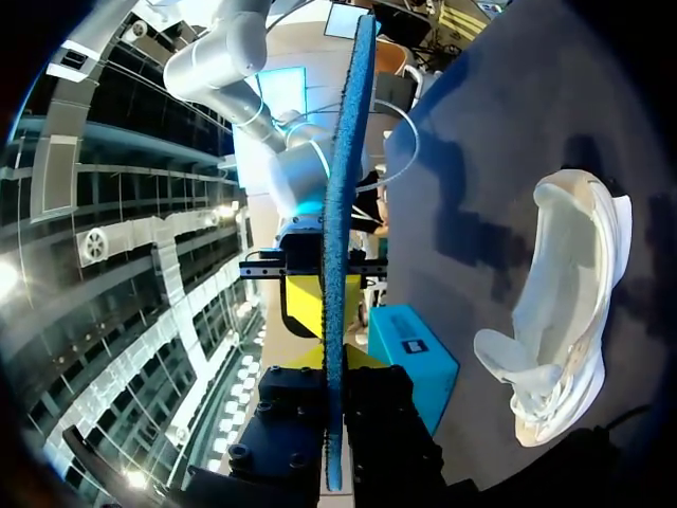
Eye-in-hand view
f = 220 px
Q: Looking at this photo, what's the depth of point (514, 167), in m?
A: 0.223 metres
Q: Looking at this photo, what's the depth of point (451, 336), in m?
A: 0.434 metres
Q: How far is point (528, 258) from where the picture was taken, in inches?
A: 8.6 inches
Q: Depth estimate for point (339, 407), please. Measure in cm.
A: 7.2 centimetres
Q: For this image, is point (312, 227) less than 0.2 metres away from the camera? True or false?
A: false
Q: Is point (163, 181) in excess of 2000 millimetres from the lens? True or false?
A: true
